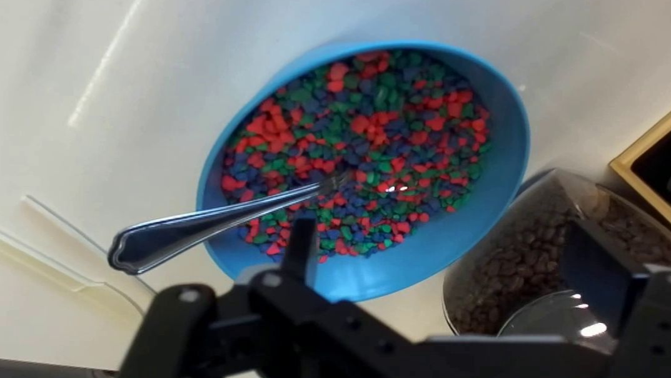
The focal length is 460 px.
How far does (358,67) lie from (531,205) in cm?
18.9

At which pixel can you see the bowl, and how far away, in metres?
(380, 278), 0.301 metres

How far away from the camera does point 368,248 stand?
30.5 centimetres

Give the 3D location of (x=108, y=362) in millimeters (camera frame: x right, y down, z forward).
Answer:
(-187, 143, 384)

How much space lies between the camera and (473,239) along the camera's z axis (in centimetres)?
28.5

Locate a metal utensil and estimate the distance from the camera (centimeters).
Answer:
(200, 223), 21.0 centimeters

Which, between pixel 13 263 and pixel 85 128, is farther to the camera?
pixel 13 263

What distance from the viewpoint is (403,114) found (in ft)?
0.779

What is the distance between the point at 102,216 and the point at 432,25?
0.225m

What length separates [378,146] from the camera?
248 millimetres

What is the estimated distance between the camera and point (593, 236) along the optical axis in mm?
139

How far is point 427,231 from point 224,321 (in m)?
0.209

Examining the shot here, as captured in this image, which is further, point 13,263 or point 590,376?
point 13,263

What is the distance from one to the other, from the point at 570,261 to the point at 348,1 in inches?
6.35

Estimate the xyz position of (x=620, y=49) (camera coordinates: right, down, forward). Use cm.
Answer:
(18.8, -9.2, 29.8)

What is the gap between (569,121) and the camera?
0.331 m

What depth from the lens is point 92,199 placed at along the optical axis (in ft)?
0.903

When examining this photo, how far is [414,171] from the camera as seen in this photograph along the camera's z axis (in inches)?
10.50

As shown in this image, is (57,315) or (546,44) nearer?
(546,44)
